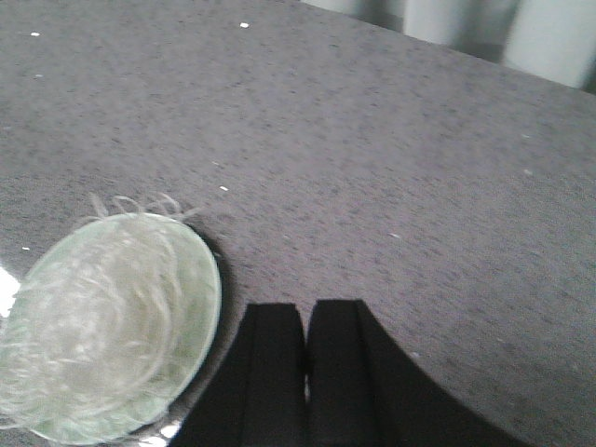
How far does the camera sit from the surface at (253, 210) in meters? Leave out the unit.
0.398
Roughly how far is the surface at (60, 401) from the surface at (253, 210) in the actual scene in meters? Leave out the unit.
0.209
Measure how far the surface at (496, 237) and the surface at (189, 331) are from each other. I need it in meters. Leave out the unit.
0.246
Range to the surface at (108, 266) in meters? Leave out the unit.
0.393
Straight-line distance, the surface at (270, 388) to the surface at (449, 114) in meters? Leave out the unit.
0.377
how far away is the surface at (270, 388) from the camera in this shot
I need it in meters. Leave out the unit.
0.080
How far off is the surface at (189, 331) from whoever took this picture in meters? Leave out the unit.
0.354
